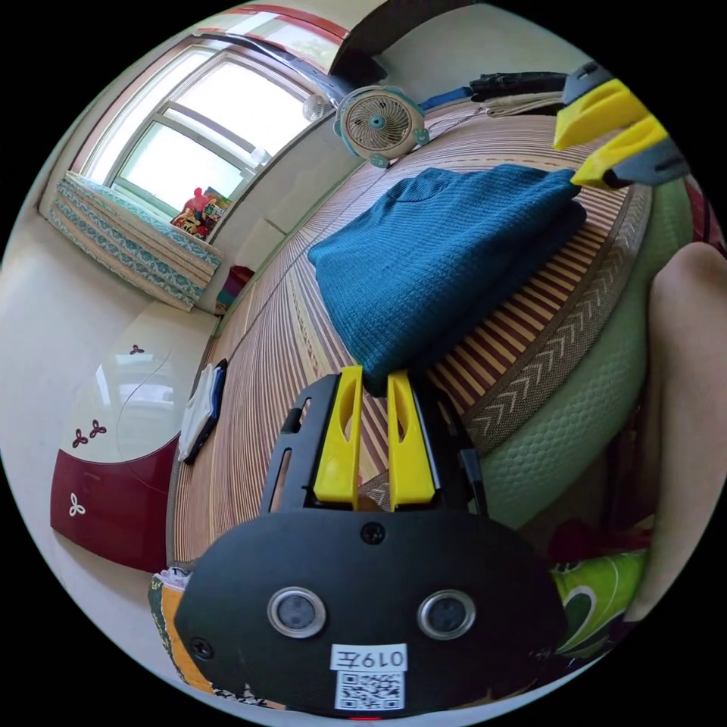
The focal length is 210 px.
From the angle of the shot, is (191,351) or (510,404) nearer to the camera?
(510,404)

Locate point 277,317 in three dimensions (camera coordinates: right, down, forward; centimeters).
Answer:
(-27.2, -15.2, 58.7)

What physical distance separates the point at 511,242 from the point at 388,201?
35.2 centimetres

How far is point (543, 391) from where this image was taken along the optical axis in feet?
0.462

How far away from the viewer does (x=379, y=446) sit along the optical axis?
233 mm

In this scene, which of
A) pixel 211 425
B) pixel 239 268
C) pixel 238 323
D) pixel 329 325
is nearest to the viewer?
pixel 329 325

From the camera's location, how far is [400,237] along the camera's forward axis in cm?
27.6

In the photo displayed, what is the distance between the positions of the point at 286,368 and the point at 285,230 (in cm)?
199.5

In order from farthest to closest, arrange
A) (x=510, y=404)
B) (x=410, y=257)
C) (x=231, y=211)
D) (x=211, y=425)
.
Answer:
1. (x=231, y=211)
2. (x=211, y=425)
3. (x=410, y=257)
4. (x=510, y=404)

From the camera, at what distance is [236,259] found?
68.49 inches

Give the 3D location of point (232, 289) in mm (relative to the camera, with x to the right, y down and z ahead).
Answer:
(-1437, -834, 1881)

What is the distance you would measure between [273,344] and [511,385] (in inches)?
20.65

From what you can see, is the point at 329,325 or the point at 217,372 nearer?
the point at 329,325

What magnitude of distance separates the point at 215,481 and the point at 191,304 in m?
2.075

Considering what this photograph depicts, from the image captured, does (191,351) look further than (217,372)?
Yes

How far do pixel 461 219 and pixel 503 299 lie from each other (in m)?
0.114

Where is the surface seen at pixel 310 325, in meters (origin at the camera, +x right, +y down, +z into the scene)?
(-0.121, -0.090, 0.426)

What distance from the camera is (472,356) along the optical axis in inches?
7.83

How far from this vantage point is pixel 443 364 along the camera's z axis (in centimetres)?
22.0

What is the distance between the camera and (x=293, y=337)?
456mm

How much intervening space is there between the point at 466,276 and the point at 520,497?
0.203 m

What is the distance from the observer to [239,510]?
0.352 metres

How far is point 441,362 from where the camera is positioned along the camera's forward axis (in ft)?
0.732
